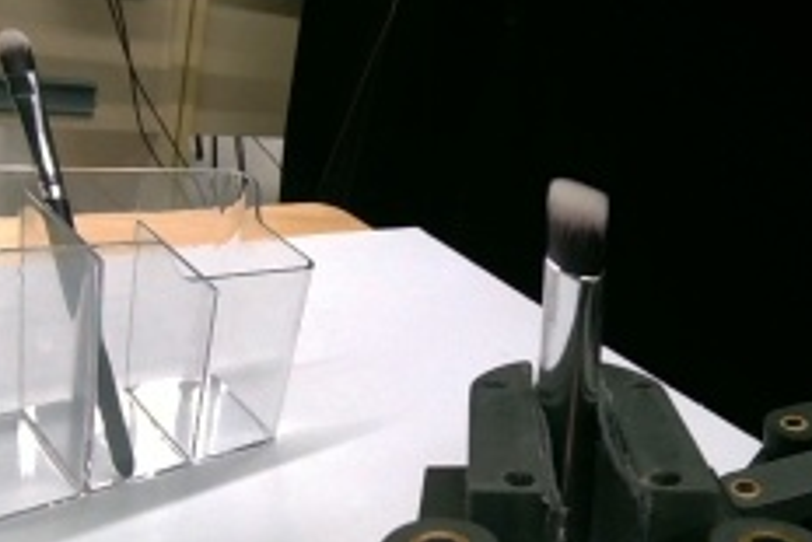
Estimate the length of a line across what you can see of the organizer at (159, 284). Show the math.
Real size ≈ 11.4 cm
Edges: (83, 171), (118, 483)
Size in pixels = √((118 − 83)² + (483 − 171)²) = 314 px
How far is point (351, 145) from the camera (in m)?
1.42
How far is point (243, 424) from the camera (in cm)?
31.3
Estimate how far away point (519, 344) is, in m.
0.49
